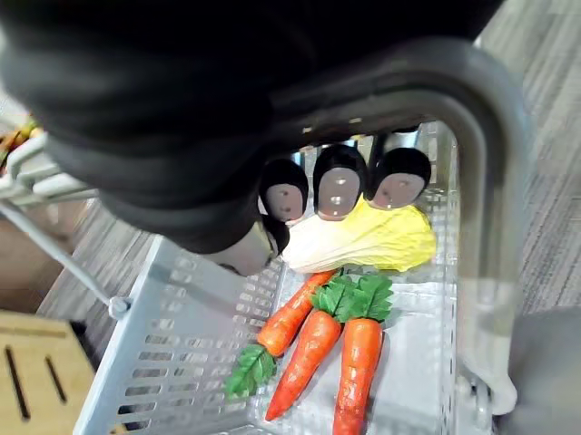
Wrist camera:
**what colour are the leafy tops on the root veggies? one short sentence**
The leafy tops are green.

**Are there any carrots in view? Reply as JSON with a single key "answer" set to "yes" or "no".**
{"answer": "yes"}

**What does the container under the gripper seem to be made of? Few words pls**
Plastic, by the look of it

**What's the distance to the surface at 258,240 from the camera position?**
Approximately 0.094 m.

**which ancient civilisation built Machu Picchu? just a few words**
The Inca

